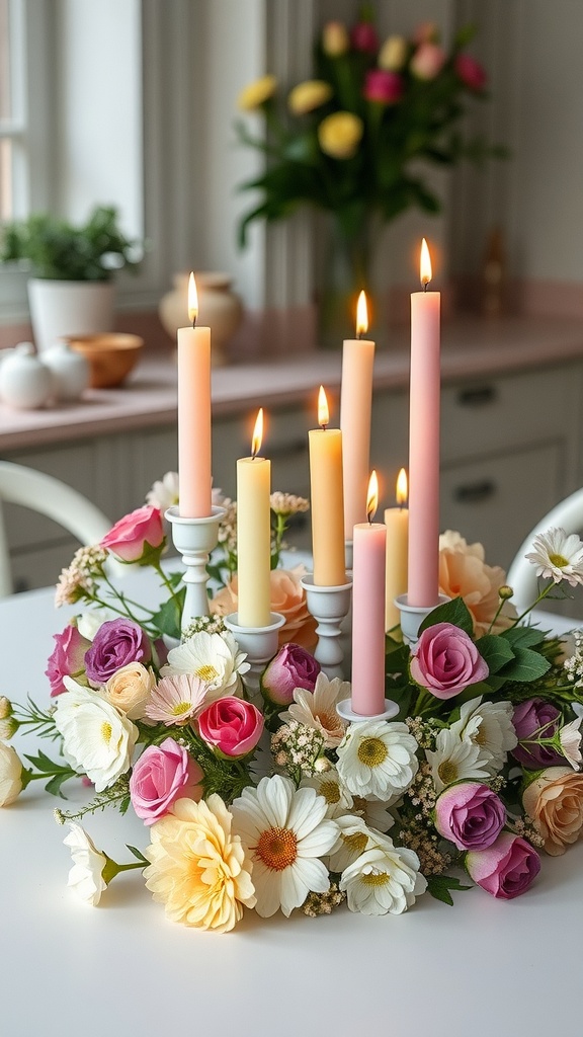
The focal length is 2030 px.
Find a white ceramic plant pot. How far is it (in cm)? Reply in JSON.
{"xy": [69, 309], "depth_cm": 314.3}
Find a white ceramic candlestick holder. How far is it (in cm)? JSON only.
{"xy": [195, 557], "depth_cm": 162.2}
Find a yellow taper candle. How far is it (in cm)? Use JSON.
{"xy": [253, 533], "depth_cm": 155.0}
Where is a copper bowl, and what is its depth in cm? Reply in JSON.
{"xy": [108, 355], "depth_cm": 297.1}
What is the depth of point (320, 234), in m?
3.60
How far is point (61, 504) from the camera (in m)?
2.24
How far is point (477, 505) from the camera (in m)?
3.52
